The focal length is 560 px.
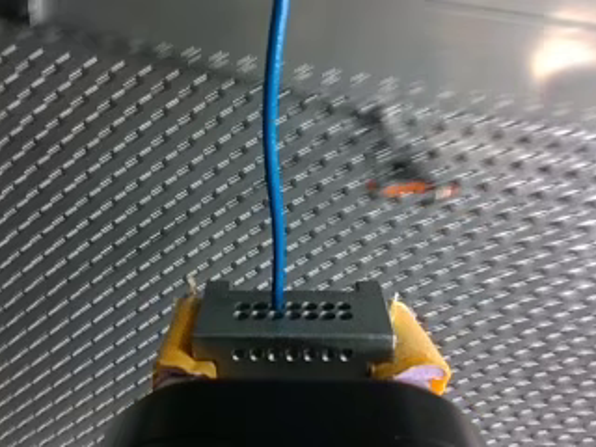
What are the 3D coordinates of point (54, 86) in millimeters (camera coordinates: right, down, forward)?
(-178, -100, 412)

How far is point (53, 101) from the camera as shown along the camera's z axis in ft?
1.367

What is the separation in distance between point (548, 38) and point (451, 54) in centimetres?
6.2

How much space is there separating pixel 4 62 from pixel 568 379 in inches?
20.11

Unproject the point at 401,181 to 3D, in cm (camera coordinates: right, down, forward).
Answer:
(7.7, -3.1, 42.2)

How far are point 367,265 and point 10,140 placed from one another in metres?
0.296

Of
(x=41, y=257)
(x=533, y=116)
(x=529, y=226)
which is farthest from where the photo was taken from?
(x=41, y=257)

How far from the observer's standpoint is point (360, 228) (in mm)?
438

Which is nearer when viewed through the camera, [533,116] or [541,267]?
[533,116]

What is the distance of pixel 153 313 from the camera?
0.481 m

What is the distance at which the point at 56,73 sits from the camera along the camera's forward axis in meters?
0.409

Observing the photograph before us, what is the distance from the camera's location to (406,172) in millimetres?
418

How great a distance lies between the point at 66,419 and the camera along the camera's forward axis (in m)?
0.536

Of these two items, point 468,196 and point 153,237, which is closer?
point 468,196

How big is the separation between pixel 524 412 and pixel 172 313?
1.043 ft

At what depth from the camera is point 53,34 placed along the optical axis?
39.8 centimetres

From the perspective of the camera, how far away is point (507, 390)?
484 millimetres
